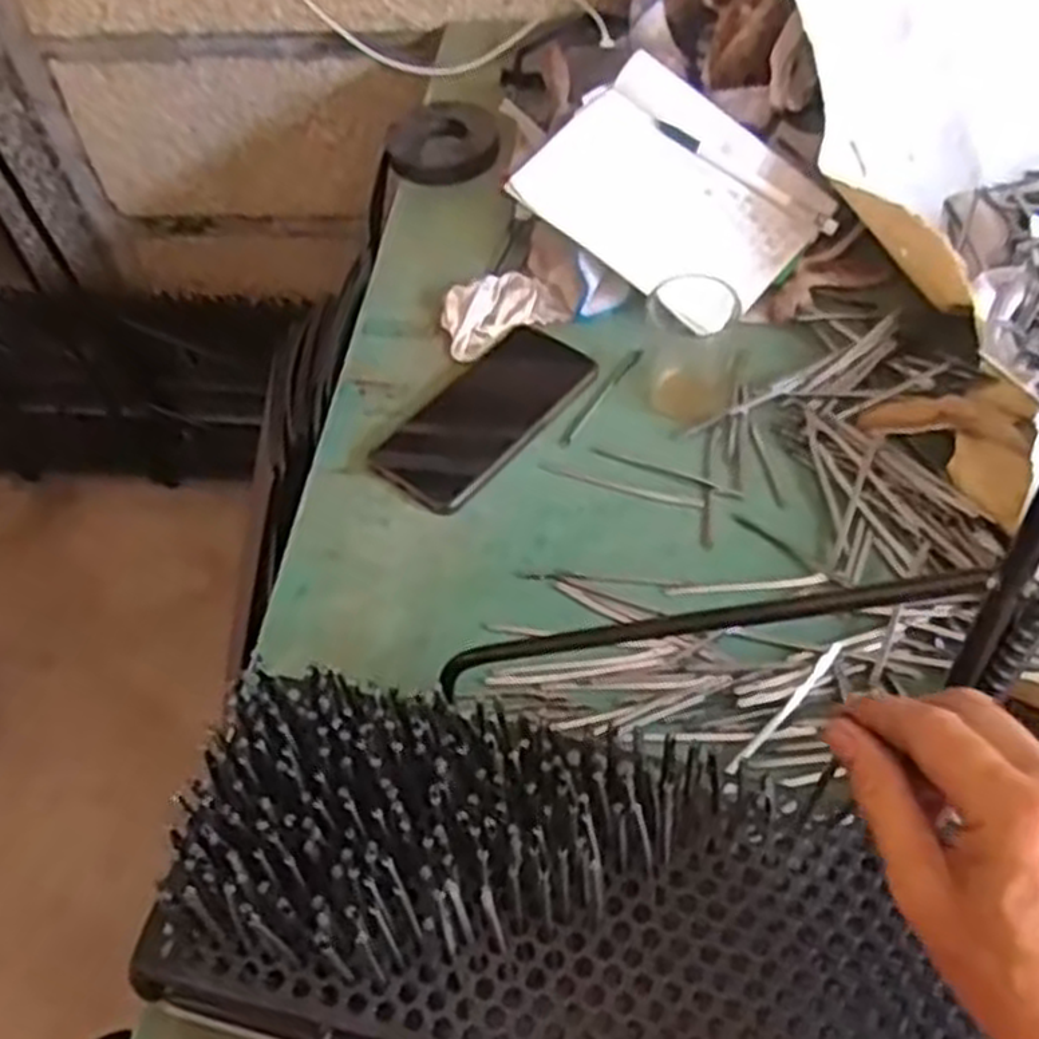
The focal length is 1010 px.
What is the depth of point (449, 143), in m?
0.859
